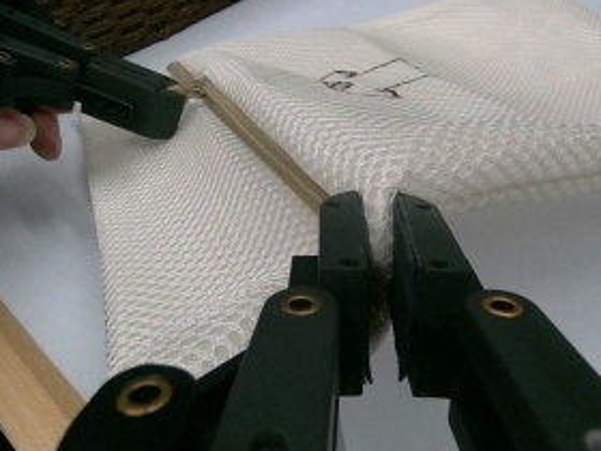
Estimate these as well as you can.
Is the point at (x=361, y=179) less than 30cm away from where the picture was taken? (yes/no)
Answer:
yes
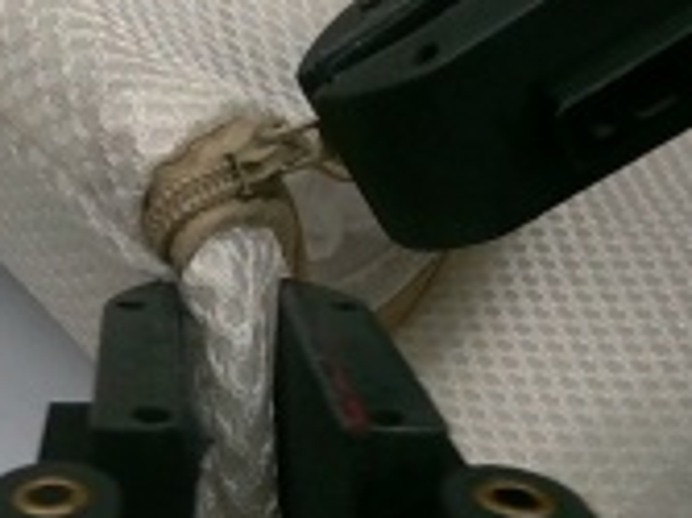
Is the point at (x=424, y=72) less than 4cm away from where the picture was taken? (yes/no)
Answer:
no
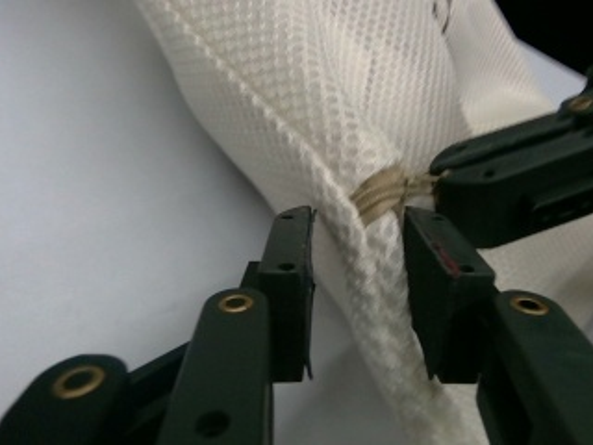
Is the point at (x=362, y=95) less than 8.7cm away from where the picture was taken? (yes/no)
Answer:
no
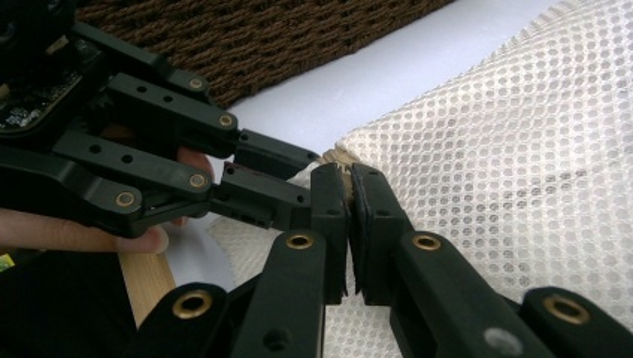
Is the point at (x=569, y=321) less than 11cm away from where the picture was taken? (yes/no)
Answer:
yes
